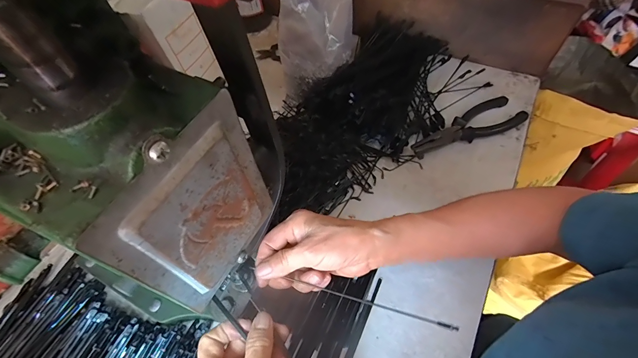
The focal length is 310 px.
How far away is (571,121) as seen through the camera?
518 mm

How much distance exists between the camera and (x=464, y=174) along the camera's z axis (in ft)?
1.39

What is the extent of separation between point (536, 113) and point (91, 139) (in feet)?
2.04

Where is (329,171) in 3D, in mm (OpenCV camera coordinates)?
(14, -10, 430)

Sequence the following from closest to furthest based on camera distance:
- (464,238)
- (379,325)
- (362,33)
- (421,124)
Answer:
(464,238) → (379,325) → (421,124) → (362,33)

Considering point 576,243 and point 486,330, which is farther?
point 486,330

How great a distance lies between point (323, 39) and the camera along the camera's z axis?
0.44 meters

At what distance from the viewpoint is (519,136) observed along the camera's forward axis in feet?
1.47

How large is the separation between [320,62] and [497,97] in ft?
0.91

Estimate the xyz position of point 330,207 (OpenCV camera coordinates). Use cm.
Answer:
(1.5, 3.7, 40.9)

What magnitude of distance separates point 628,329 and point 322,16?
0.44 metres

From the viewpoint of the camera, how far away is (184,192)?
0.14m

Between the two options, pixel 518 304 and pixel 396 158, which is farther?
pixel 518 304

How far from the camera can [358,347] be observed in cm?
31.6

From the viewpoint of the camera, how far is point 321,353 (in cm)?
31.6

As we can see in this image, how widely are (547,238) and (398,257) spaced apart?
150 millimetres

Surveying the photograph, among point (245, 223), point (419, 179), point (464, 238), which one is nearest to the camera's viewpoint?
point (245, 223)

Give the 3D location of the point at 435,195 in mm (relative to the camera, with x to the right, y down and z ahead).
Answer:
(153, 22, 411)

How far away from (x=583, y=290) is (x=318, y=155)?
306mm

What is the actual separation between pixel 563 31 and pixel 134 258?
59.0 centimetres

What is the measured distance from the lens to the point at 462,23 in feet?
1.65

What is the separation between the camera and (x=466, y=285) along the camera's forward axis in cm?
33.7

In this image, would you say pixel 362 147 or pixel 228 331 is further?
pixel 362 147
